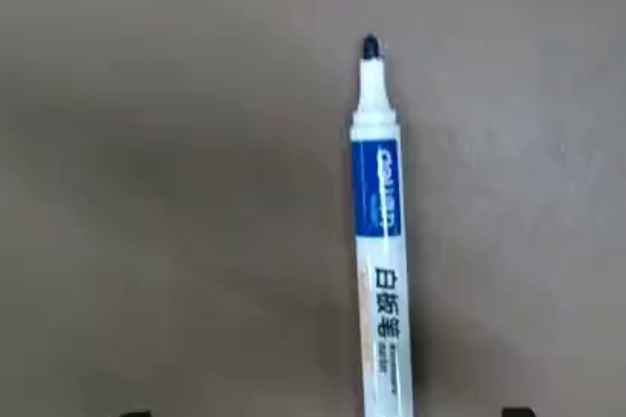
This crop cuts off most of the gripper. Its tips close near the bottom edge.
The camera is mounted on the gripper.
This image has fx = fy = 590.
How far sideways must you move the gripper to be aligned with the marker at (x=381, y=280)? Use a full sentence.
Taken left-right from the claw, the marker at (x=381, y=280) is located 0.013 metres to the right.
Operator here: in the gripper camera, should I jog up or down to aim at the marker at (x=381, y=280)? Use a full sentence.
To aim directly at the marker at (x=381, y=280), the end effector must shift, in its own camera frame, up.
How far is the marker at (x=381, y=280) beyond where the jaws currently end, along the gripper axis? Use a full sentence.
Along where the gripper points, the separation between its tips and the marker at (x=381, y=280) is 0.021 metres.
